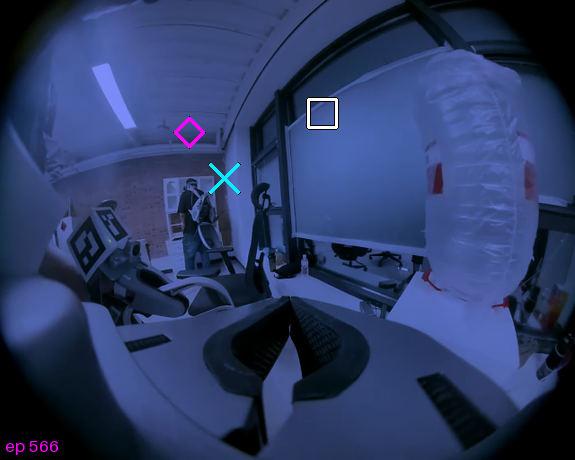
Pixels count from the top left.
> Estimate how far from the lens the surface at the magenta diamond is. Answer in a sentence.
I'd estimate 2.04 m.
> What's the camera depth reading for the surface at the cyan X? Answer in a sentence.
It's about 2.84 m away.
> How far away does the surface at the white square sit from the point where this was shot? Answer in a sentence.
It's roughly 0.95 m from the lens.
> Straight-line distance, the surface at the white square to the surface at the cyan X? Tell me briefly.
Straight line: 2.63 m.
